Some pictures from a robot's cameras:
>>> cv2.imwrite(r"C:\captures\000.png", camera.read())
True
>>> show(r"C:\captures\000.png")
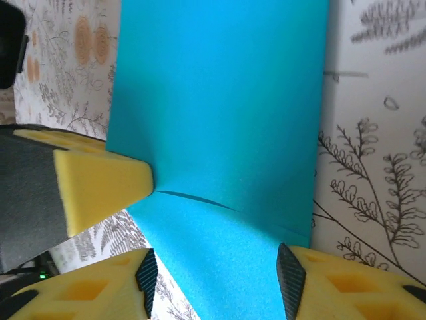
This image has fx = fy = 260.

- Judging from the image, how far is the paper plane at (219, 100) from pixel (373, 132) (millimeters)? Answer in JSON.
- {"answer_mm": 57}
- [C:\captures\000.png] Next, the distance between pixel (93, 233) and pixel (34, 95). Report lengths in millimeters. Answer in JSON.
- {"answer_mm": 244}
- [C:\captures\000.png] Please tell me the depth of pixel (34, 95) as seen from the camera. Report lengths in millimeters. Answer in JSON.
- {"answer_mm": 370}
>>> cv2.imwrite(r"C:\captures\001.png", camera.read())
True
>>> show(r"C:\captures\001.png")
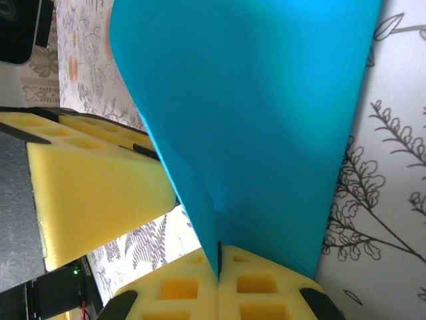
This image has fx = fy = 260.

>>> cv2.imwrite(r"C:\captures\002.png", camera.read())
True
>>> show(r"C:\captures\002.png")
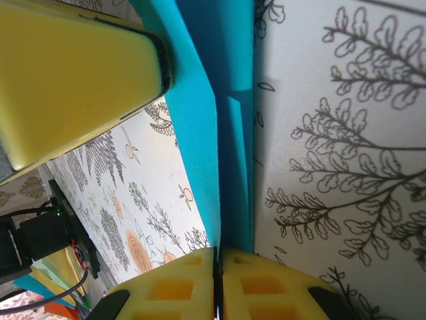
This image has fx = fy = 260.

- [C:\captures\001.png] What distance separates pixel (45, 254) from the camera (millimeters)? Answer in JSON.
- {"answer_mm": 68}
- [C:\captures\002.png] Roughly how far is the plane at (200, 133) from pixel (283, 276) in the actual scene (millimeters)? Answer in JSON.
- {"answer_mm": 45}
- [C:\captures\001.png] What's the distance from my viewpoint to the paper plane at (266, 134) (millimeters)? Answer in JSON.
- {"answer_mm": 77}
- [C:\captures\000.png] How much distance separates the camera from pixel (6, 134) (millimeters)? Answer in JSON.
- {"answer_mm": 107}
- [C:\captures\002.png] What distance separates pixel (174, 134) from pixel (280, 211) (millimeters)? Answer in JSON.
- {"answer_mm": 49}
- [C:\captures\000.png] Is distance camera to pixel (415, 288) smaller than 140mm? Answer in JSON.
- {"answer": true}
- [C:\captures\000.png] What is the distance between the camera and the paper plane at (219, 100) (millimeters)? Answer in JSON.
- {"answer_mm": 108}
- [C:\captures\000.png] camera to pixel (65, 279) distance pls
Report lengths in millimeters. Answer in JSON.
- {"answer_mm": 68}
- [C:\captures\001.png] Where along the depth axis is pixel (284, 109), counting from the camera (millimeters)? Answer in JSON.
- {"answer_mm": 74}
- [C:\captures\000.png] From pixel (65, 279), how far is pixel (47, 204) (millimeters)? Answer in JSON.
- {"answer_mm": 44}
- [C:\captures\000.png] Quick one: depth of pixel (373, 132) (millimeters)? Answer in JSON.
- {"answer_mm": 76}
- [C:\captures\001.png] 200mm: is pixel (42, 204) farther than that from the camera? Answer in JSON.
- {"answer": false}
